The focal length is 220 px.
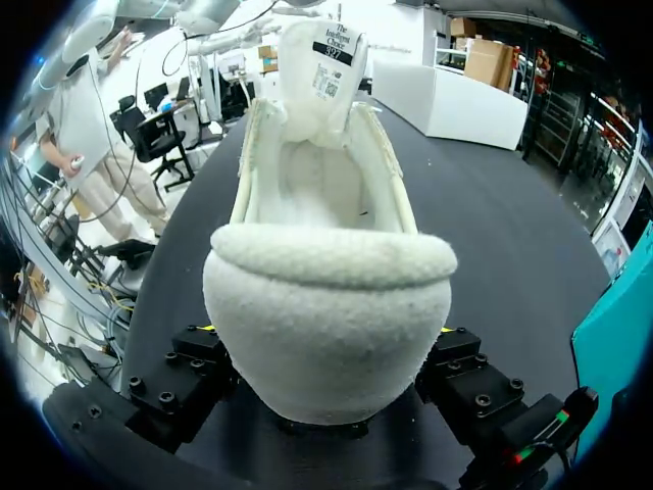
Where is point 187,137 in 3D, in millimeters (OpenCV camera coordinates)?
(-1442, -1060, 1703)

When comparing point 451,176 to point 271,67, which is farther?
point 271,67

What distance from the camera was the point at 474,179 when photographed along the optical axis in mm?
254

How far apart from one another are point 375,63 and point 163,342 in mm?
764

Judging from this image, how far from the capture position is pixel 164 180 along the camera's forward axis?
1748mm

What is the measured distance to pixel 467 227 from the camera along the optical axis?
0.621ft

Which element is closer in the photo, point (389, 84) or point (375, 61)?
point (389, 84)

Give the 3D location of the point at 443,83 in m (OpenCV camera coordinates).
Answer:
(0.206, -0.277, 0.265)

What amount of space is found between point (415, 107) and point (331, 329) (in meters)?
0.47

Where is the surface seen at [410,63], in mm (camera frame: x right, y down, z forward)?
(174, -365, 311)

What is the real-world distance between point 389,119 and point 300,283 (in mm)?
484

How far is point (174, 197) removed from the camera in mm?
1566

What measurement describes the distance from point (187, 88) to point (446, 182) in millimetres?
2235

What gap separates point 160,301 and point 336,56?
23.1 cm

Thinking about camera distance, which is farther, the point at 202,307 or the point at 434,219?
the point at 434,219

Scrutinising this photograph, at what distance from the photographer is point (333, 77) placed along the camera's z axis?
0.371 ft

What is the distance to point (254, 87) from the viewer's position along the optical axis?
3247 mm

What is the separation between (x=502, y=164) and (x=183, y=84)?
2261 mm

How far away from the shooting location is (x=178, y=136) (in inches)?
53.36

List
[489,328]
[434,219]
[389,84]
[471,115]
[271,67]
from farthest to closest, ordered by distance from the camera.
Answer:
1. [271,67]
2. [389,84]
3. [471,115]
4. [434,219]
5. [489,328]

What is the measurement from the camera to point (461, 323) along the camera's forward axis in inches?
4.96

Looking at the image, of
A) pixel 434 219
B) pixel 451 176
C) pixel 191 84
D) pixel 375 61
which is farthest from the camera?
pixel 191 84

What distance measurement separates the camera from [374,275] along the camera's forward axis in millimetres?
42
